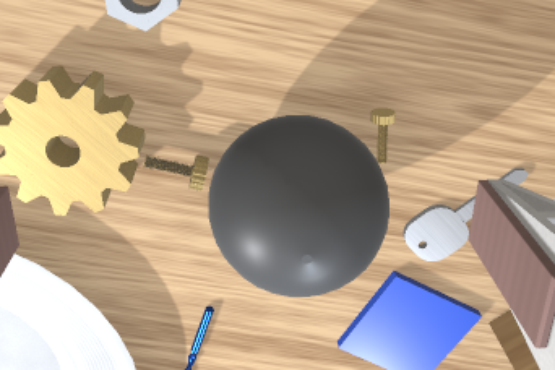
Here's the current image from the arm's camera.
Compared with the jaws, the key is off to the right.
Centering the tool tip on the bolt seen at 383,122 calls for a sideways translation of 2.2 in to the right.
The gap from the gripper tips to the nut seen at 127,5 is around 4.7 in.
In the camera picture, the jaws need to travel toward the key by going down.
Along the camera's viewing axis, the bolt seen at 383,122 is 9.1 in out.
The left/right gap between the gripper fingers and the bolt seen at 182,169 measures 0.9 in to the left.
